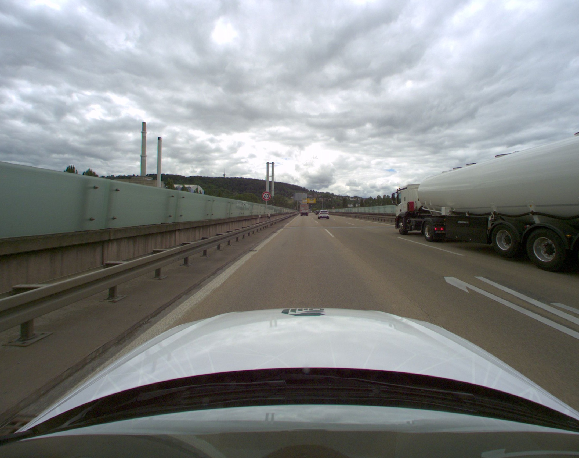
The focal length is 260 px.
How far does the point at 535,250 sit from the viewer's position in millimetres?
6580

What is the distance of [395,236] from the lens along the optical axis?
14.9 meters

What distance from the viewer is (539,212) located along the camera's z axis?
668 centimetres

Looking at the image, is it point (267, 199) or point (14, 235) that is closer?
point (14, 235)

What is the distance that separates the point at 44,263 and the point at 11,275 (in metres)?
0.50

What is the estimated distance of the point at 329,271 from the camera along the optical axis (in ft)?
21.8

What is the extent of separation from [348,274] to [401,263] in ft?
6.94

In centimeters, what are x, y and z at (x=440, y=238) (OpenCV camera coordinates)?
(666, 41, 1124)

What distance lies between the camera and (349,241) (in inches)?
497

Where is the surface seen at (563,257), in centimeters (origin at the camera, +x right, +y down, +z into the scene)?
(648, 67, 596)

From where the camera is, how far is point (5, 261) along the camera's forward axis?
378 centimetres

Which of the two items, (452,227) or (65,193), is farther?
(452,227)

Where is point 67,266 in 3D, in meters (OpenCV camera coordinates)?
(-3.84, 0.62, 4.75)

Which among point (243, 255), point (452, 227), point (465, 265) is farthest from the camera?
point (452, 227)

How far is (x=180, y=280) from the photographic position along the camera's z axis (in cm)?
568

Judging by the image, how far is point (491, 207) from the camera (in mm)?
8275

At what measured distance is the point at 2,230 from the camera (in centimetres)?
374

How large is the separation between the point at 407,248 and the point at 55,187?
1038 centimetres

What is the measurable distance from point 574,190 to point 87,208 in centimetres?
1018

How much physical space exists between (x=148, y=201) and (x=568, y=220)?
1063 cm

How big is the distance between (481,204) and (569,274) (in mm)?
3515

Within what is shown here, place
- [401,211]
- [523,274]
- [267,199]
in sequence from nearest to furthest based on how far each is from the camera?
[523,274]
[401,211]
[267,199]

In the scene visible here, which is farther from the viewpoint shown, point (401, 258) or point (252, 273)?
point (401, 258)
